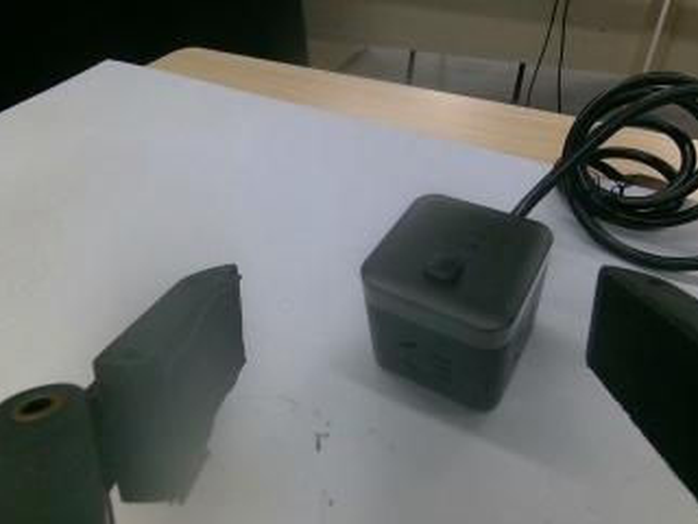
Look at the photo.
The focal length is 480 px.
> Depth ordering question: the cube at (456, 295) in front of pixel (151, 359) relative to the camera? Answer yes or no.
No.
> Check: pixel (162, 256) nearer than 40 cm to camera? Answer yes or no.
Yes.
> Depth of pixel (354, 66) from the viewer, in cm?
Approximately 183.7 cm.
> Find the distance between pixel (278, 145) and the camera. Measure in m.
Approximately 0.361 m.
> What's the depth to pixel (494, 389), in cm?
Approximately 18.1 cm.
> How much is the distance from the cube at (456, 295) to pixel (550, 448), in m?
Approximately 0.073 m.
